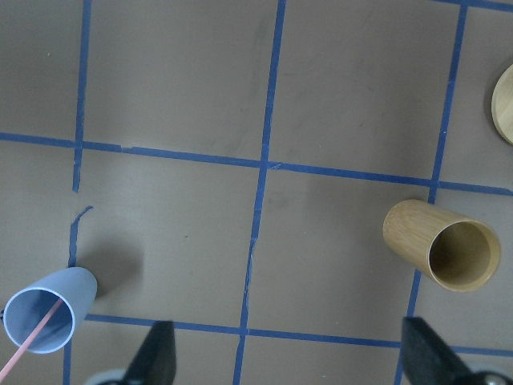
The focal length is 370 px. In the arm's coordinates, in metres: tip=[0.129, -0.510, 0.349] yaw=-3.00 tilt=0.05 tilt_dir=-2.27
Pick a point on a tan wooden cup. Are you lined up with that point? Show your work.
Tan wooden cup: at (451, 246)
Where the gripper would land: (258, 214)
Error right in the picture ≈ 0.245 m
Error up in the picture ≈ -0.043 m
Picture right, in the arm's axes = (cos(yaw), sin(yaw)) = (cos(-3.00), sin(-3.00)) = (-0.990, -0.141)
Picture up, in the arm's axes = (-sin(yaw), cos(yaw)) = (0.141, -0.990)
Move = error right · picture right + error up · picture up = 0.245 · (-0.990, -0.141) + (-0.043) · (0.141, -0.990) = (-0.249, 0.008) m
New position = tip + move = (0.129, -0.510) + (-0.249, 0.008) = (-0.120, -0.502) m
Distance to move = √((-0.249)² + 0.008²) = 0.249 m
Lined up (within 0.02 m)? 0.249 ≥ 0.02, so no
